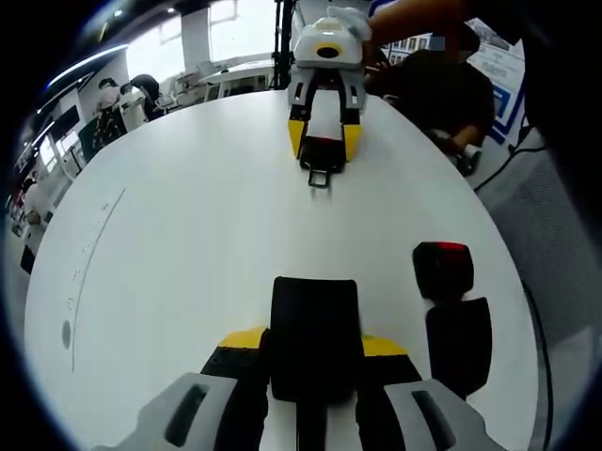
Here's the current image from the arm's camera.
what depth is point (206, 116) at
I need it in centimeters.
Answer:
The depth is 36.6 centimeters.
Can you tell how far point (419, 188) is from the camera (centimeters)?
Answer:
About 21.9 centimeters.
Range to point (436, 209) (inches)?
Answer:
Roughly 7.9 inches.
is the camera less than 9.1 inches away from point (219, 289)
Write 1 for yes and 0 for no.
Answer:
1
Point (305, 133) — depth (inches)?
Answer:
Estimated at 8.6 inches.
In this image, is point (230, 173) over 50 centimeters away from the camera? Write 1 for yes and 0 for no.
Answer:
0
